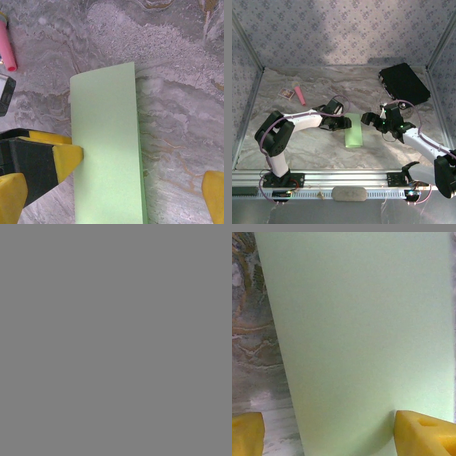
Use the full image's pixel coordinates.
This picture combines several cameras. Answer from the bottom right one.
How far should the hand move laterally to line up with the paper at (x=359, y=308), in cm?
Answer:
right: 1.0
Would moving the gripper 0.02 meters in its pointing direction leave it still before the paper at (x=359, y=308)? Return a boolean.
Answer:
false
